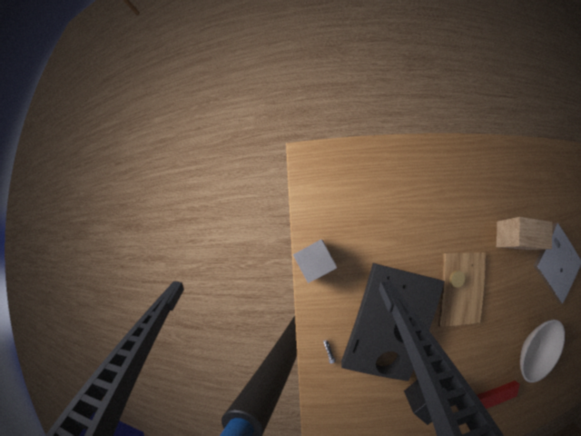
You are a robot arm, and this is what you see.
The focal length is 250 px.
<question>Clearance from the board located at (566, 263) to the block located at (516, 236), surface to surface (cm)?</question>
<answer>3</answer>
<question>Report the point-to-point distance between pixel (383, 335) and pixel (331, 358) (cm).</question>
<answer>10</answer>
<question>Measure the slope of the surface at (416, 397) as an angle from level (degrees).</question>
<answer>90</answer>
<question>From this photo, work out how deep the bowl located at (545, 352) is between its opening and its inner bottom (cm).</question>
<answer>5</answer>
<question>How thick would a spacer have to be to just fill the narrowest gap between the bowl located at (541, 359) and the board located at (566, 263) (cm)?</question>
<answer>6</answer>
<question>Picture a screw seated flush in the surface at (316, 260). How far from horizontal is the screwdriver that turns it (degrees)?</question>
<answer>90</answer>
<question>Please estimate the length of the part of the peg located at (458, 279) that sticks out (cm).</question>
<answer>1</answer>
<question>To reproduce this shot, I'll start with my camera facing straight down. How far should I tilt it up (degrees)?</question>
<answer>12</answer>
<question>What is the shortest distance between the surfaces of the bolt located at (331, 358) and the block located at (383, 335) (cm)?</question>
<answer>1</answer>
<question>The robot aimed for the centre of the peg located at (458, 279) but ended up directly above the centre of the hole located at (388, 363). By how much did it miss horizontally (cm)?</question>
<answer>18</answer>
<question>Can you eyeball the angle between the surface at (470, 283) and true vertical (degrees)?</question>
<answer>90</answer>
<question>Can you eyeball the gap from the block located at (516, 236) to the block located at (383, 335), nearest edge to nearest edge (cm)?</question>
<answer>14</answer>
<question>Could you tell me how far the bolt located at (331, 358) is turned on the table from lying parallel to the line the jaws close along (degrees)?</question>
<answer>72</answer>
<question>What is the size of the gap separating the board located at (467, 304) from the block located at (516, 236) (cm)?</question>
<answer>3</answer>
